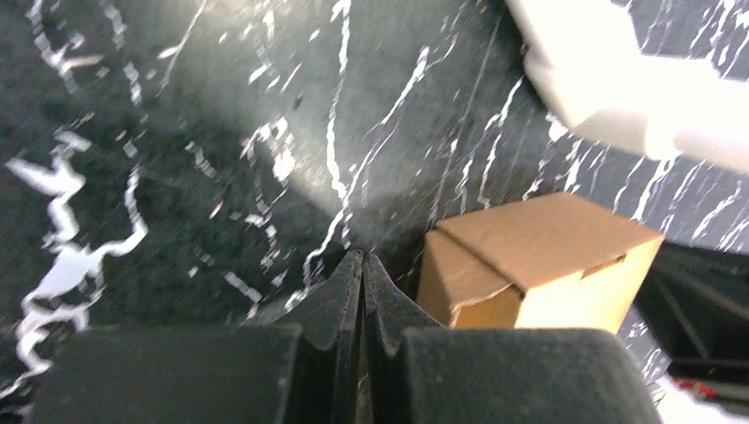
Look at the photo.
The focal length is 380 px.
Does the end effector need a leftward or rightward shift to align with the brown cardboard paper box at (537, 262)?

right

Tell me the distance from the viewpoint to the brown cardboard paper box.

approximately 14 cm

